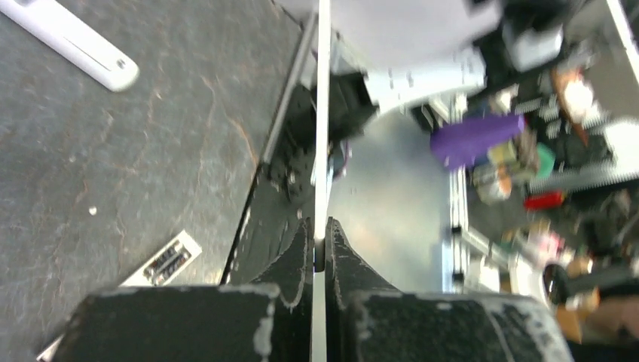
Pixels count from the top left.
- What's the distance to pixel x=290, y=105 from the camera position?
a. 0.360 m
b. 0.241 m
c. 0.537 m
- c
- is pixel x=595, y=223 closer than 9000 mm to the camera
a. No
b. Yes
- b
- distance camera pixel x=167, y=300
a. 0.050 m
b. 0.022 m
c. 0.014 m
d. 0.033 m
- d
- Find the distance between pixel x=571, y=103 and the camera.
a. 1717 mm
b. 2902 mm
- b
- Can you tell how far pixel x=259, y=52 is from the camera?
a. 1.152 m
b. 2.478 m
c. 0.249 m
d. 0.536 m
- d
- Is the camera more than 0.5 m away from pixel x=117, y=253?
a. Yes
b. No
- b
